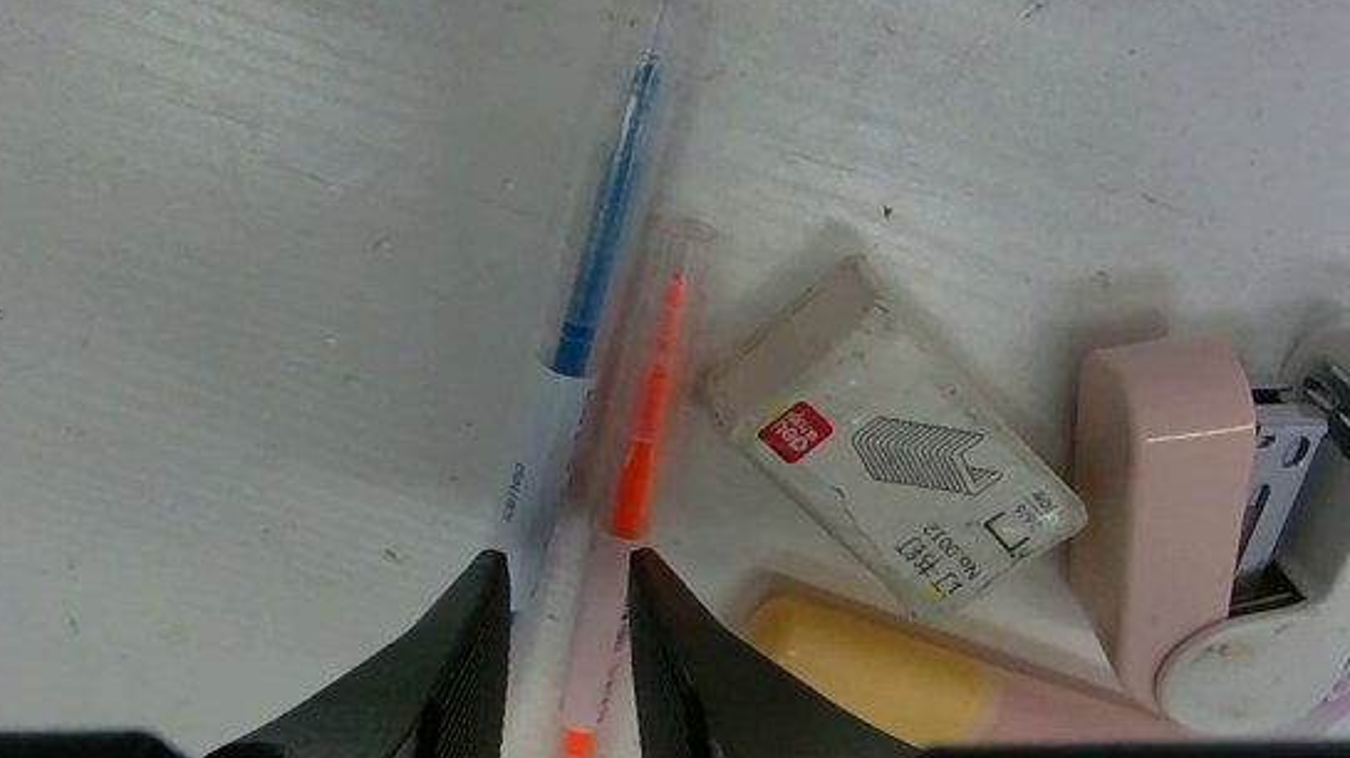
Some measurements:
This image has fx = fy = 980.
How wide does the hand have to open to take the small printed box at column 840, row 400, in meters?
About 0.029 meters
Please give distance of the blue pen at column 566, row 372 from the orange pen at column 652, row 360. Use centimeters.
About 1.3 centimeters
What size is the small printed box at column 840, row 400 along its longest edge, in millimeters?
About 54 millimeters
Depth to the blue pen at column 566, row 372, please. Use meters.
About 0.147 meters
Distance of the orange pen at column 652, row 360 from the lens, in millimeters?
About 149 millimeters
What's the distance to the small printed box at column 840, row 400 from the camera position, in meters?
About 0.136 meters
